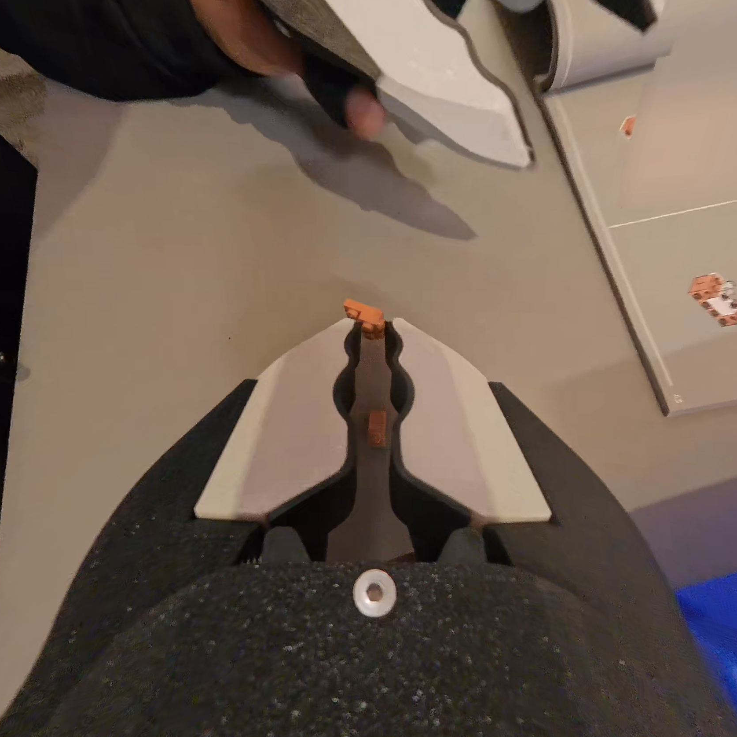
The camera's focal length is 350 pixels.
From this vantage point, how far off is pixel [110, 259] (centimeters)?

roughly 20.8 cm

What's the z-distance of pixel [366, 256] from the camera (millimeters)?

roughly 190 mm

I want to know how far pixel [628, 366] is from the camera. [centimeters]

roughly 16.4 cm

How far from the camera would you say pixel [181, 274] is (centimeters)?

roughly 20.1 cm

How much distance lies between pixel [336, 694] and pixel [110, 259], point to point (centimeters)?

roughly 24.4 cm

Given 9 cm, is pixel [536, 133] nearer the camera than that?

no

